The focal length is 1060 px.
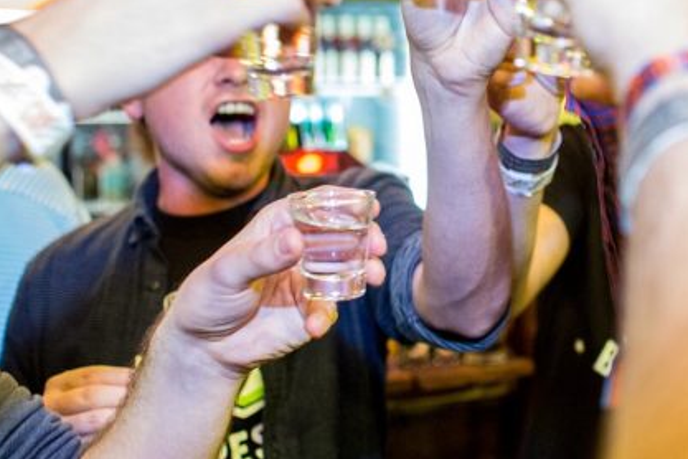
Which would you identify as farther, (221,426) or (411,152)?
(411,152)

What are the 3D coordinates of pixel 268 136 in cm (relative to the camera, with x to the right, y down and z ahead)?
(-15, -20, 229)

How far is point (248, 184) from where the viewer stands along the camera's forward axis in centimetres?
235

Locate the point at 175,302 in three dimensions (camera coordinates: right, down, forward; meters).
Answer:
(-0.21, 0.09, 1.46)

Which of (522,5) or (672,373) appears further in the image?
(522,5)

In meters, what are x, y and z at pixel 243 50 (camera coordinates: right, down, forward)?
(-0.09, -0.17, 1.02)

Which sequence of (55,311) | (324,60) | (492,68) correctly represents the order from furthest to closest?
(324,60), (55,311), (492,68)

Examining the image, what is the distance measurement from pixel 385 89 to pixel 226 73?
3059 millimetres

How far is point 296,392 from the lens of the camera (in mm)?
2062

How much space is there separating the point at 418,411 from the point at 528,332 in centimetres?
53

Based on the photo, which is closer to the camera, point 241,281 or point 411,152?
point 241,281

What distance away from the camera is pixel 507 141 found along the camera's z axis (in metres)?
1.55

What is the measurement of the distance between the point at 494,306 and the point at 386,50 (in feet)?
12.8

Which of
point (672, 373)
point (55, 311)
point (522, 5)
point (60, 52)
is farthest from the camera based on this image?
point (55, 311)

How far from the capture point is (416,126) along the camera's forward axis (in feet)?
17.7

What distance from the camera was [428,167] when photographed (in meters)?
1.53

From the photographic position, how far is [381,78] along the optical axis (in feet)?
17.7

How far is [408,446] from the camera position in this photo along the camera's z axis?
412 centimetres

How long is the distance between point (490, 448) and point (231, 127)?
2251mm

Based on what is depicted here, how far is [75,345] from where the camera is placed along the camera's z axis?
7.51 feet

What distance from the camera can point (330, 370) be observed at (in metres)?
2.09

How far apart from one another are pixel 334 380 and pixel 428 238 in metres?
0.59

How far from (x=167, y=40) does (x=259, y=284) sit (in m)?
0.68
